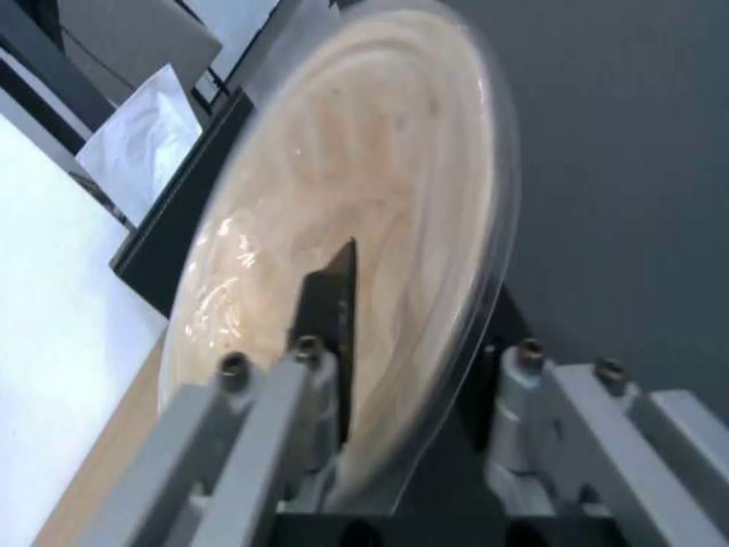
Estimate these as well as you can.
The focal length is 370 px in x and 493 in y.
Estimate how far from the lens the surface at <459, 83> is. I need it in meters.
It's about 0.127 meters away.
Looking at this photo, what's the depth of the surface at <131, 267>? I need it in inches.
13.8 inches.
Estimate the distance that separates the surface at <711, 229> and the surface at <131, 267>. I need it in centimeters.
The distance is about 40.7 centimeters.
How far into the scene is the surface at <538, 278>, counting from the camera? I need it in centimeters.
About 14.4 centimeters.
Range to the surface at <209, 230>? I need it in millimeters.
I'd estimate 186 millimeters.
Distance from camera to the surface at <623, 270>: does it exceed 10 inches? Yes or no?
no
